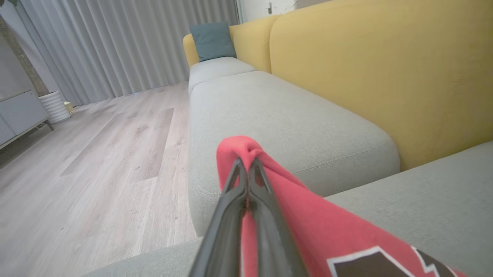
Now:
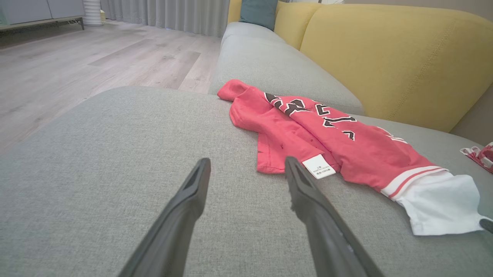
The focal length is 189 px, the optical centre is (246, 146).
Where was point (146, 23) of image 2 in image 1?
[113, 95]
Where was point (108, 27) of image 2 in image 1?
[77, 116]
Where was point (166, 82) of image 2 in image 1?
[146, 164]
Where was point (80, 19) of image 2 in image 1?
[46, 121]
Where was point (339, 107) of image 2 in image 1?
[364, 155]
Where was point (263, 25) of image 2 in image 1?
[224, 55]
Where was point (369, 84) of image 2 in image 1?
[383, 102]
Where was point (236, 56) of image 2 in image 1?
[206, 127]
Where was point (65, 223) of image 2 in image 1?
out of view
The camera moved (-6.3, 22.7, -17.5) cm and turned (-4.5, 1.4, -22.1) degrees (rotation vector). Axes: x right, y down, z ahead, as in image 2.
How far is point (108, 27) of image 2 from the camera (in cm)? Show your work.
In image 1: (77, 116)
Lens distortion: too large to triangulate
Estimated depth ≈ 248.6 cm
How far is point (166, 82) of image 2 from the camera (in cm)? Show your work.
In image 1: (146, 164)
Lens distortion: small
Without the rotation = (146, 164) rotated by (4.5, -1.4, 22.1) degrees = (143, 109)
Parallax in y = 109 − 82 = 27 px
Pixels from centre = 109 − 146 = -37 px
Depth = (focal length × move down − pixels from centre × move ahead) / parallax = (189 × 22.7 − (-37) × (-17.5)) / 27 = (4290.3 − 647.5) / 27 = 3642.8 / 27 = 134.9 cm
